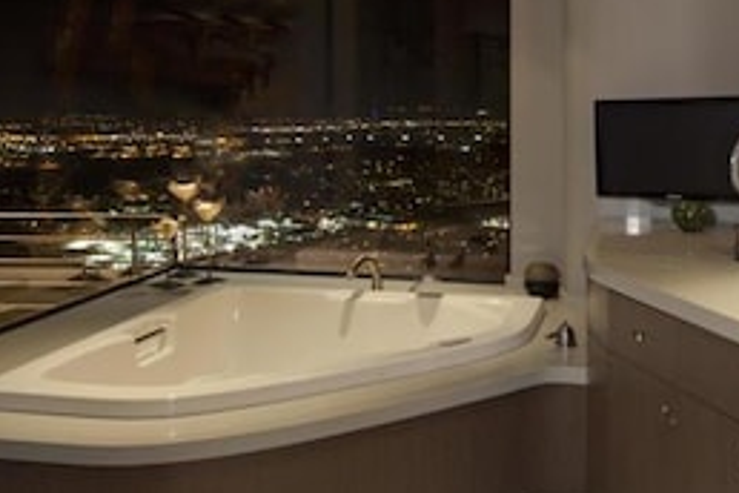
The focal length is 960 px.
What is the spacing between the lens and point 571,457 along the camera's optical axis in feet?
11.1

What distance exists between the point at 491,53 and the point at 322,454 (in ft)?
7.15

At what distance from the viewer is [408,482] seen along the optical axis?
3.04 m

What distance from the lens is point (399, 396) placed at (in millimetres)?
2986

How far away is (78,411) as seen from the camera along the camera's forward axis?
2.81 metres

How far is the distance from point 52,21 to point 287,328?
1628 millimetres

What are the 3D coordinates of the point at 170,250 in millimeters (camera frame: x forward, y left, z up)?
(4611, 915, -11)

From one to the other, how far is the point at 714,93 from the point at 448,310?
1.37 meters

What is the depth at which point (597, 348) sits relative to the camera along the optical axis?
9.66 feet

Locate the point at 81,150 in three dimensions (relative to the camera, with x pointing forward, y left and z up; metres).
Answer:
(4.25, 1.22, 0.42)

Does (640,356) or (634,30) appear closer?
(640,356)

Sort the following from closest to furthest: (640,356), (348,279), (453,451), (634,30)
(640,356) → (453,451) → (634,30) → (348,279)

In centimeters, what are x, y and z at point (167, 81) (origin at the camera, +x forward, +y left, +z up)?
(455, 93, 78)

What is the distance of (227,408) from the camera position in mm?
2831

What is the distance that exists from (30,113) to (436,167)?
1745mm

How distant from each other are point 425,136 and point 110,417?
2136 mm

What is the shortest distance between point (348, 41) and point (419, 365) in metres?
1.90

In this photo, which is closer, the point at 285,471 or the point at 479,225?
the point at 285,471

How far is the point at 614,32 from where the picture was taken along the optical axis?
3.76 m

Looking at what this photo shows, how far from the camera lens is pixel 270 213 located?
4680 millimetres

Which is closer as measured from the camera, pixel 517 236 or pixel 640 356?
pixel 640 356

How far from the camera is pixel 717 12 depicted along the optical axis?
11.6 feet

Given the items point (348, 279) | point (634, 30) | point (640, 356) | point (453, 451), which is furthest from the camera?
point (348, 279)
